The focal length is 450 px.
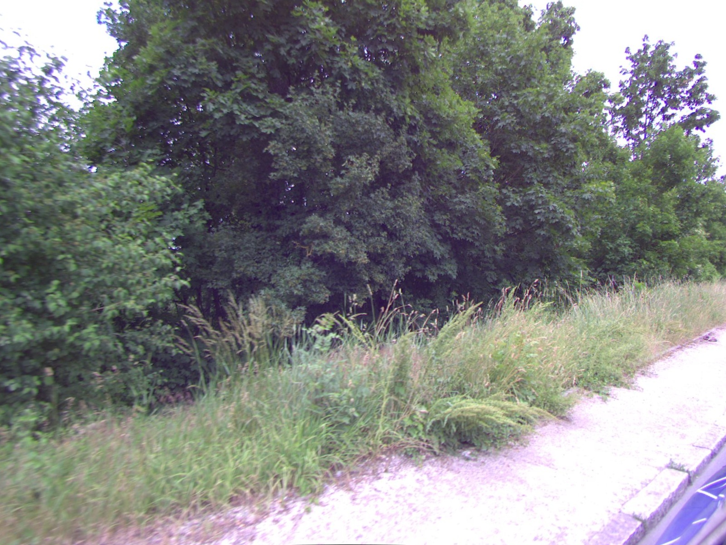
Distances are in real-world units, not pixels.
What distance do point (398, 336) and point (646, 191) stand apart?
15.0 meters

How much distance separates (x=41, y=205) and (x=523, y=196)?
10.7 meters

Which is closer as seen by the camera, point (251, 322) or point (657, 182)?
point (251, 322)

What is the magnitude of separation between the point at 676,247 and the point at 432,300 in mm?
12137

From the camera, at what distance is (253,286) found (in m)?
7.96

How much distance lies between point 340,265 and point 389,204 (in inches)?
51.1

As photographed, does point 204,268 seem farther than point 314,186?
Yes

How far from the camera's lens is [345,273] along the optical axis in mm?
7672

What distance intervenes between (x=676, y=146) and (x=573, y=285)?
8.47 m

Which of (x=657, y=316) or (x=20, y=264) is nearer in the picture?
(x=20, y=264)

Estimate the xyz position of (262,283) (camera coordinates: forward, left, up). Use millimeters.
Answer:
(7897, 1769, -185)

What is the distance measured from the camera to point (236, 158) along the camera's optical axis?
6.81m

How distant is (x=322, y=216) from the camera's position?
6549 mm

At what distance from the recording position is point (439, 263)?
11.0 m

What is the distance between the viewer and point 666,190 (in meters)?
21.4

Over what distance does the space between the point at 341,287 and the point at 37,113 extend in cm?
485

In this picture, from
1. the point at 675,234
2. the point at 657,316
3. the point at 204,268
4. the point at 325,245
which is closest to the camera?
the point at 325,245

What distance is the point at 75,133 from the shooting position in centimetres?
373

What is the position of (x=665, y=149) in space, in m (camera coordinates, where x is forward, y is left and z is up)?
(19.26, -12.69, 4.97)

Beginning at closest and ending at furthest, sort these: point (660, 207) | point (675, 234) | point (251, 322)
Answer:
point (251, 322) < point (660, 207) < point (675, 234)

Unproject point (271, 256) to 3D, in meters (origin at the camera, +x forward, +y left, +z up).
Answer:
(7.91, 1.62, 0.26)

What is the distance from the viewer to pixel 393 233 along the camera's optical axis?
25.5ft

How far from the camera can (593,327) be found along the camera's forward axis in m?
6.45
